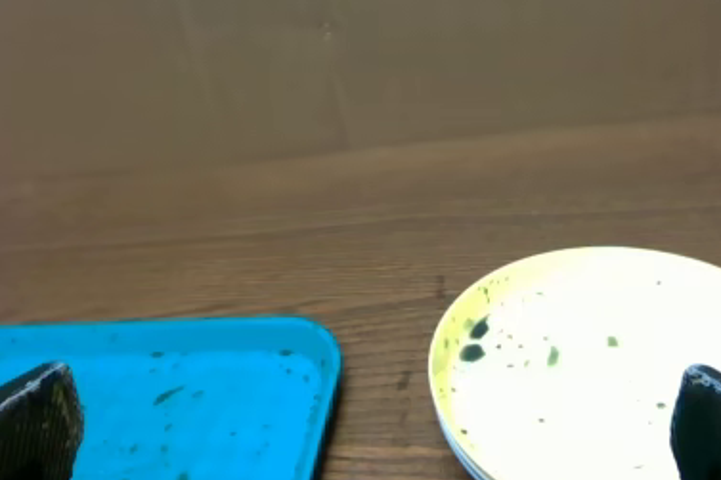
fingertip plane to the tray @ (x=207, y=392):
20.2 centimeters
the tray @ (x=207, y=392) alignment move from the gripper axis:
9.8 centimeters left, 19.7 centimeters down
